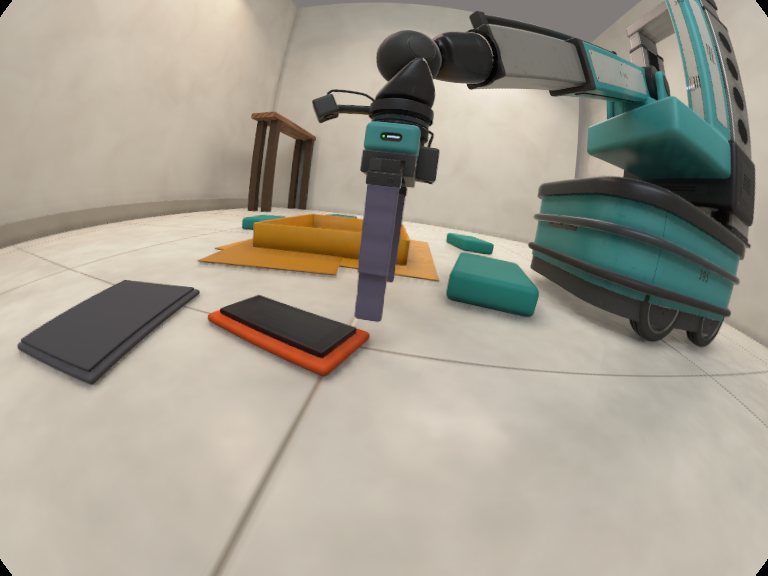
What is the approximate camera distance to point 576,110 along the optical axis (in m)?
2.025

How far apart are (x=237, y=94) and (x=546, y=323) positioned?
265.1 centimetres

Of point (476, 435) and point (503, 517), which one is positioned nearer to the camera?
point (503, 517)

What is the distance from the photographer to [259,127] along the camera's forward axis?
1.725 m

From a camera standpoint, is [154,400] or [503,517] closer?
[503,517]

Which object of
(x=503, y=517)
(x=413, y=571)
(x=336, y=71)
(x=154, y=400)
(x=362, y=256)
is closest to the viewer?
(x=413, y=571)

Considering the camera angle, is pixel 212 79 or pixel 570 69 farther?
pixel 212 79

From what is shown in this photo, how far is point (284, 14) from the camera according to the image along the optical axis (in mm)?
1843

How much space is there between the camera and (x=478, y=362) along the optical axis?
26.7 centimetres

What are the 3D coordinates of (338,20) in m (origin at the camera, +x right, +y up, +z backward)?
(-0.482, 2.835, -2.023)

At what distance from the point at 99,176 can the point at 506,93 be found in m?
3.210

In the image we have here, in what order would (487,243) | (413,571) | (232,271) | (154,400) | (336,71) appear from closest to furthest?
(413,571), (154,400), (232,271), (487,243), (336,71)

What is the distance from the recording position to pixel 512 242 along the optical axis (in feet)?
7.201

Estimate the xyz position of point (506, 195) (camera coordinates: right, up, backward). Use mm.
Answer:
(1152, 870, -2398)

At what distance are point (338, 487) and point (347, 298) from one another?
0.293m

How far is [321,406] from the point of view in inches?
7.15

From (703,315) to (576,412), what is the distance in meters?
0.520

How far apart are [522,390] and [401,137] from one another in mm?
245

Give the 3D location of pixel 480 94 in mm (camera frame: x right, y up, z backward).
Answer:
(916, 1837, -2146)

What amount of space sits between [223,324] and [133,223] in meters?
1.279

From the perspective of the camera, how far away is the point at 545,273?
1.968 ft

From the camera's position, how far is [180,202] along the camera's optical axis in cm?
143.4

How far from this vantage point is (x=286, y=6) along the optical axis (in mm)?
1797
